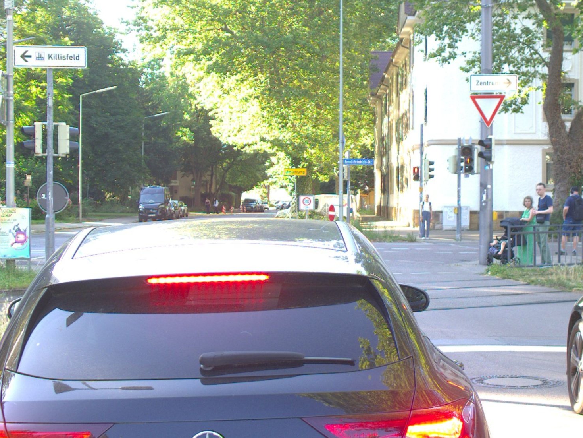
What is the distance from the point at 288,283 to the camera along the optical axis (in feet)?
13.4

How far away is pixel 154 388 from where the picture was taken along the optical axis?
373 centimetres

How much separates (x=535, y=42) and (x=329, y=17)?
19.6 metres

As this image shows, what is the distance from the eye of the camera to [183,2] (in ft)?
212

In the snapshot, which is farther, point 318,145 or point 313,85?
point 313,85

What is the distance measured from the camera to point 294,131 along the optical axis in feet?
225

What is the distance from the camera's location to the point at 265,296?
4056mm

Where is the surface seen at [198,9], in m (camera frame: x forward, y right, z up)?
(66.03, -4.52, 10.10)

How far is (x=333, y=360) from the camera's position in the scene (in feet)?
12.7

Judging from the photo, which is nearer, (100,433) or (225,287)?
(100,433)

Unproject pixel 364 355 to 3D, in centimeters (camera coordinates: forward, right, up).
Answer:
(388, 21, -39)

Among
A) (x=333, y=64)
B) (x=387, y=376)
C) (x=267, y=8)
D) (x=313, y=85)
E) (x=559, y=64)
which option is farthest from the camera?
(x=313, y=85)

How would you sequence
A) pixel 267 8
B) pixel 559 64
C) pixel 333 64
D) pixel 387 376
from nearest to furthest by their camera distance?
1. pixel 387 376
2. pixel 559 64
3. pixel 267 8
4. pixel 333 64

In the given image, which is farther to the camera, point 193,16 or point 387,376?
point 193,16

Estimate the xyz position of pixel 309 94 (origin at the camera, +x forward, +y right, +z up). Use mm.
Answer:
(61807, 820, 5605)

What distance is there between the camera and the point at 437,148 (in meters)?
60.8

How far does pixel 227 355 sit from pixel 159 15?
64689 mm

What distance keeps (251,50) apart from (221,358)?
193 feet

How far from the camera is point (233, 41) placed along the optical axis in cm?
6199

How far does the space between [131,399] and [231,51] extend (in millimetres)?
63062

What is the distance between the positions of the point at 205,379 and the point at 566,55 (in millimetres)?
44517

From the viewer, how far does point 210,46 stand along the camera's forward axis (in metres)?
71.7

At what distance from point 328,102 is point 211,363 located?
63801mm
